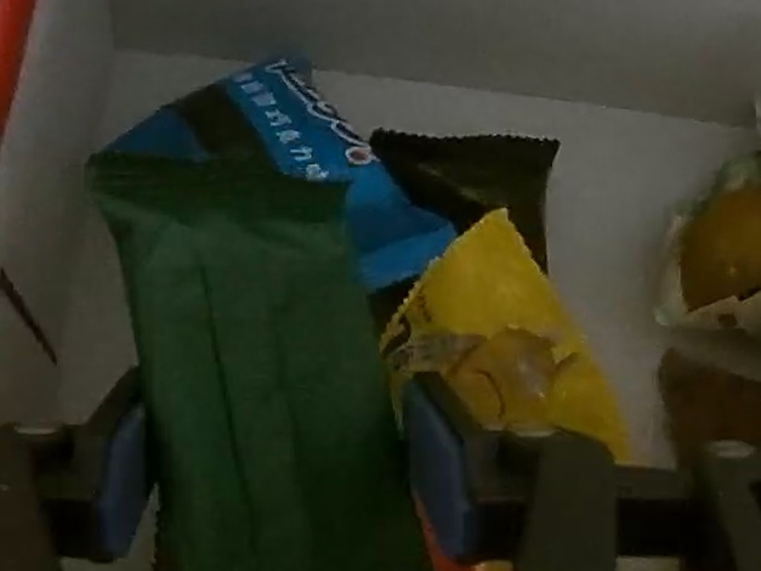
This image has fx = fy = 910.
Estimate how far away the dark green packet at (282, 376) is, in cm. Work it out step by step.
Actual size ≈ 3.3 cm
Endpoints: (149, 407), (376, 355)
Apparent size = √((376 − 149)² + (407 − 355)²) = 233 px
Depth = focal length × actual size / apparent size = 910 × 3.3 / 233 = 12.9 cm
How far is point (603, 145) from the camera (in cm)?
26.2
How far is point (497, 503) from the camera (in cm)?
9.7
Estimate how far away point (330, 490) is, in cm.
12.6
